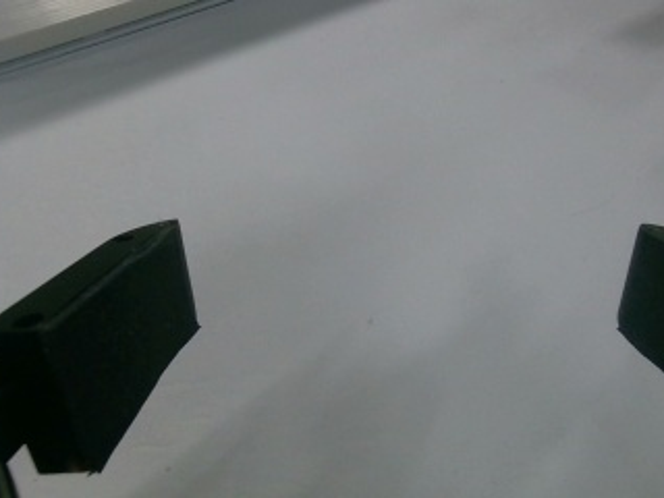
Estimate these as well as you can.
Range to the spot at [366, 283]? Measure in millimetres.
Approximately 151 millimetres

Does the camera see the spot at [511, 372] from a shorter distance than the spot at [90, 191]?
Yep

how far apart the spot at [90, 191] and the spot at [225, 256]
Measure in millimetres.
Approximately 62 millimetres

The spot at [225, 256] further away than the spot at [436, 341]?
Yep

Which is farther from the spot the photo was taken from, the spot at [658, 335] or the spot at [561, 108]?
The spot at [561, 108]

